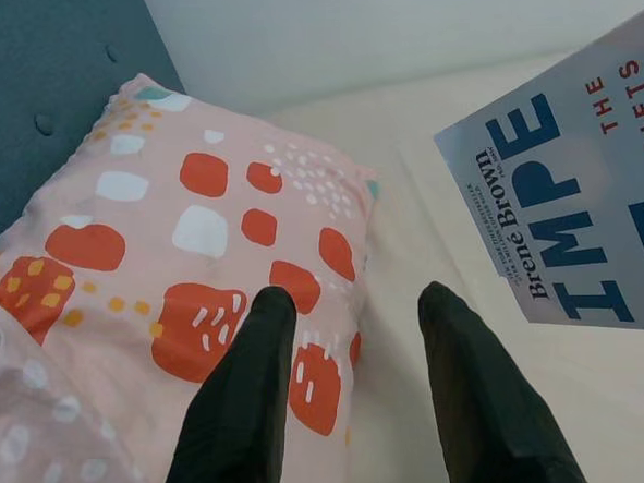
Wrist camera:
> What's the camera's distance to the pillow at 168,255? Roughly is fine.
~33 cm.
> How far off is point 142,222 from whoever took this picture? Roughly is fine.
~35 cm.
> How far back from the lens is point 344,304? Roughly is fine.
~44 cm.
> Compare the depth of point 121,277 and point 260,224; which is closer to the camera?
Point 121,277.
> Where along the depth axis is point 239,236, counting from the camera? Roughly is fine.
~39 cm.
